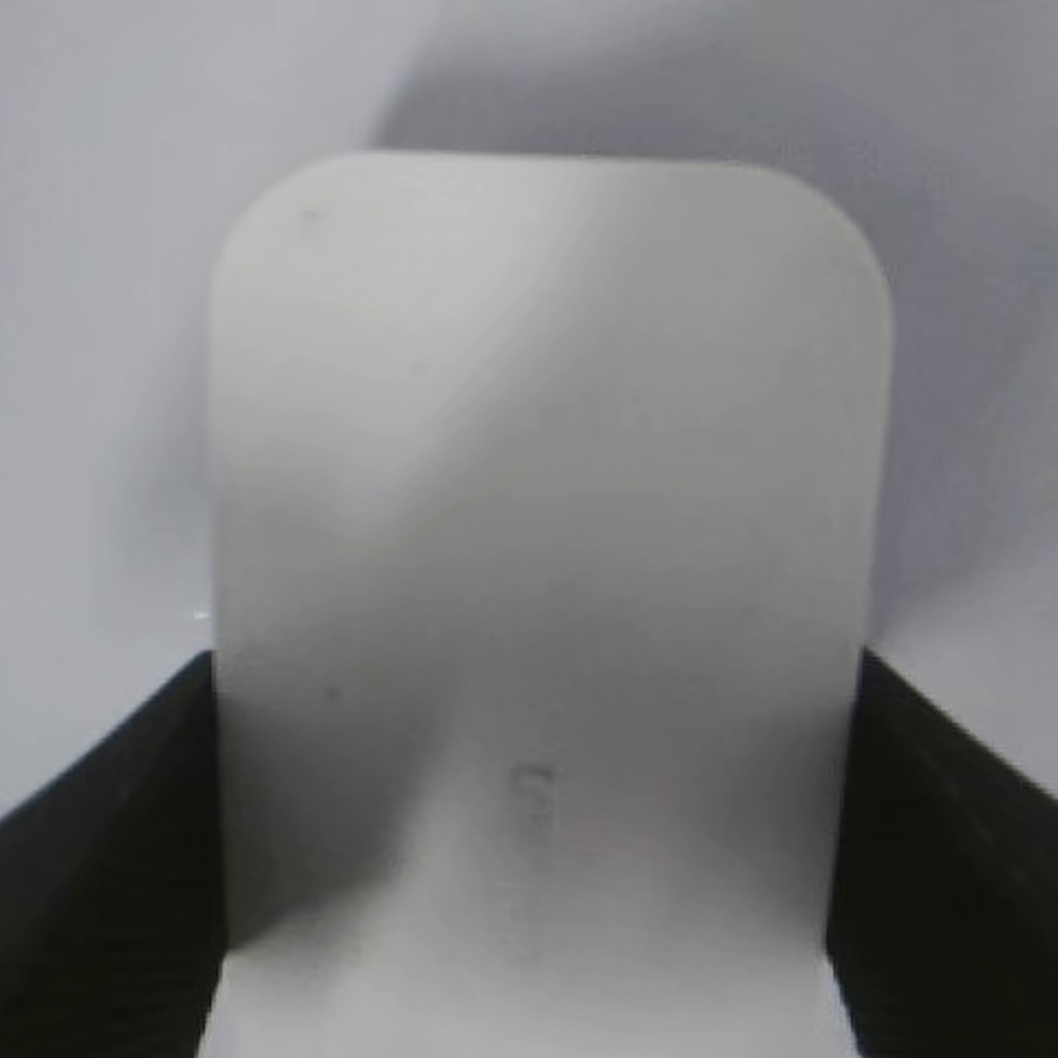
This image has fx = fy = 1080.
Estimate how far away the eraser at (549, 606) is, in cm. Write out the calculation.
Physical size ≈ 6.0 cm
Endpoints: (215, 604), (865, 608)
Apparent size = sqrt((865 - 215)^2 + (608 - 604)^2) = 650 px
Depth = focal length * physical size / apparent size = 1080 * 6.0 / 650 = 10.0 cm
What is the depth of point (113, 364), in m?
0.152
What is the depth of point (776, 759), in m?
0.101
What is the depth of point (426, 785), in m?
0.101
